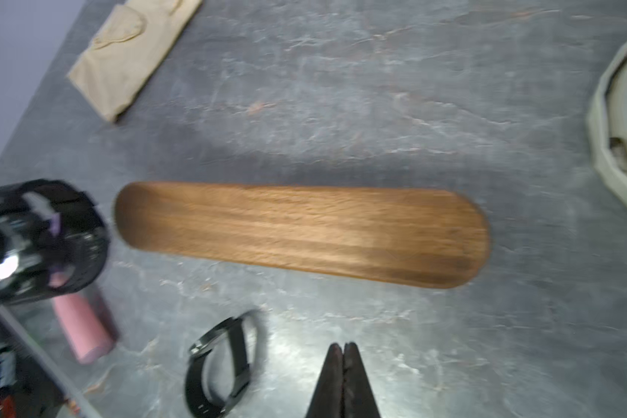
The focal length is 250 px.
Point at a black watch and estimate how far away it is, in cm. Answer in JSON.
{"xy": [209, 412], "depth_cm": 21.8}
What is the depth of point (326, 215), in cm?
14.6
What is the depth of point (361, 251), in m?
0.140
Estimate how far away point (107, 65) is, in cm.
35.6
